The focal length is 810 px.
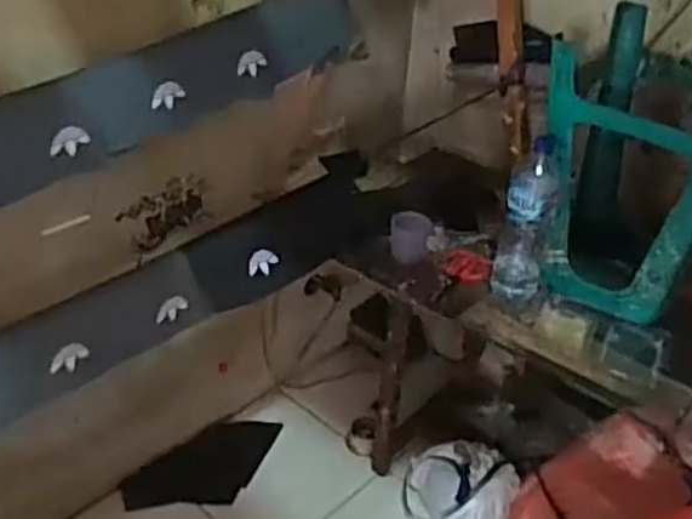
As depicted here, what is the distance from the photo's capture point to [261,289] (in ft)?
4.552

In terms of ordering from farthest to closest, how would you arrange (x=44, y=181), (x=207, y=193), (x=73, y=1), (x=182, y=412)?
1. (x=182, y=412)
2. (x=207, y=193)
3. (x=73, y=1)
4. (x=44, y=181)

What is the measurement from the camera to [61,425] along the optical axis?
1.695 m

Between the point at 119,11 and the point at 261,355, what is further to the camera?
the point at 261,355

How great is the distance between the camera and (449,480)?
1810mm

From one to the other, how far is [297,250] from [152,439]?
2.485 feet

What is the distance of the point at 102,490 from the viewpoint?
71.79 inches

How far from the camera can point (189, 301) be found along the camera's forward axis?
4.363ft

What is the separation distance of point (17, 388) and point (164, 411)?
66.2cm

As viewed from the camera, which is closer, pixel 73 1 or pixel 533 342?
pixel 73 1

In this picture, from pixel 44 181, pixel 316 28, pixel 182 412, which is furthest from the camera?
pixel 182 412

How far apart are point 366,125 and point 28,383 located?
1.045m

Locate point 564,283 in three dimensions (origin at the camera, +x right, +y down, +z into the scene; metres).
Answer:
(0.402, 0.044, 1.478)

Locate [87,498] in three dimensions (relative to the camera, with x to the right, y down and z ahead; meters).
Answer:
(-0.572, 0.531, 1.798)

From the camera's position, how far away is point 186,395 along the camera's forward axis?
1.947m

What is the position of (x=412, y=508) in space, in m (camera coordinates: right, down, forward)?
(0.157, 0.585, 1.890)

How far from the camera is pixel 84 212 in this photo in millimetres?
1467

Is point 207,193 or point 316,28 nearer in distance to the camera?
point 316,28

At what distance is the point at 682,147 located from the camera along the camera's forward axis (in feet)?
4.190

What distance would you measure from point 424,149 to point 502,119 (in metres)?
0.218

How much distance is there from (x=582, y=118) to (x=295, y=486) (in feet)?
3.808

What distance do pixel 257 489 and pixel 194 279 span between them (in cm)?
83.2

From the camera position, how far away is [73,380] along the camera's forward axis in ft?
4.272
